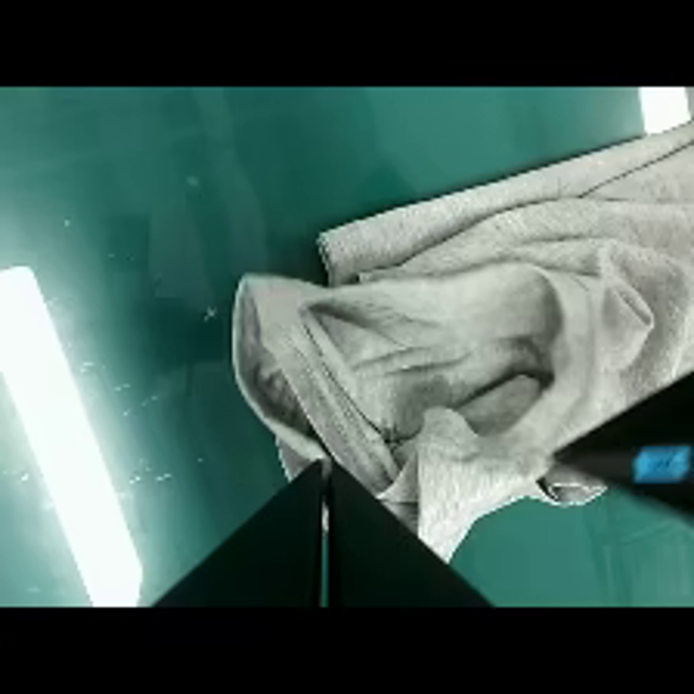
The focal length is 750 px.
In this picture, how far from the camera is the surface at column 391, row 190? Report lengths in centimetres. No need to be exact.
I'd say 36 cm.
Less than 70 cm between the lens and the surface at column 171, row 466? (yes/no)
Yes.
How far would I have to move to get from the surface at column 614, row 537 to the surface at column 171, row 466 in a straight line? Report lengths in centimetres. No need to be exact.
Close to 25 cm.
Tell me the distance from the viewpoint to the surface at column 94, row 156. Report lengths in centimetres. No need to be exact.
The depth is 33 cm.
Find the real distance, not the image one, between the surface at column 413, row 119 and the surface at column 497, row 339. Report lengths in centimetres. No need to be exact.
Just about 12 cm.
